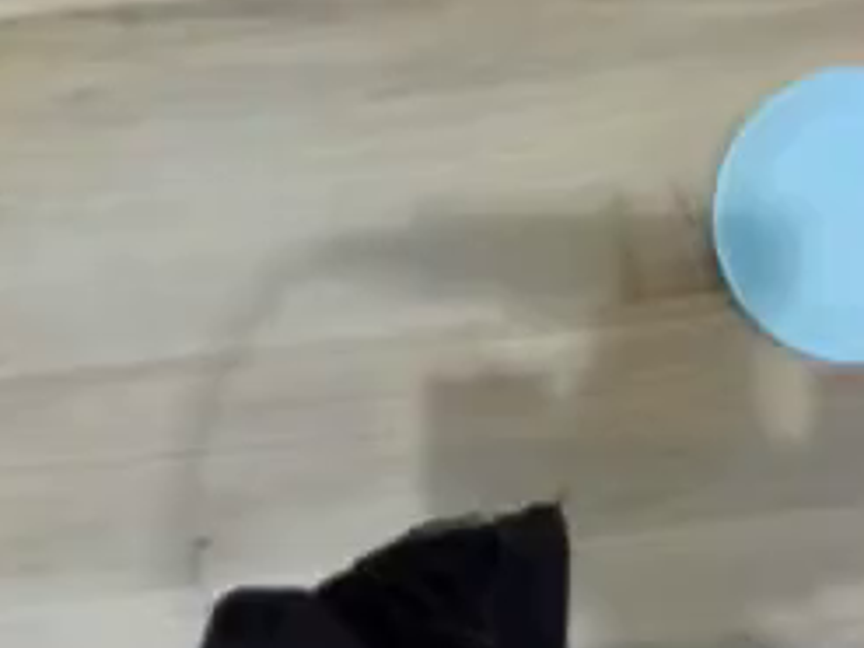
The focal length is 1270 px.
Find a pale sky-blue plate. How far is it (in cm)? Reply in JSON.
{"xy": [862, 222], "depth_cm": 50.2}
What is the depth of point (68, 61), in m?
0.494
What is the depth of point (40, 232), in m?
0.498
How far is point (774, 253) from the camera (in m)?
0.502
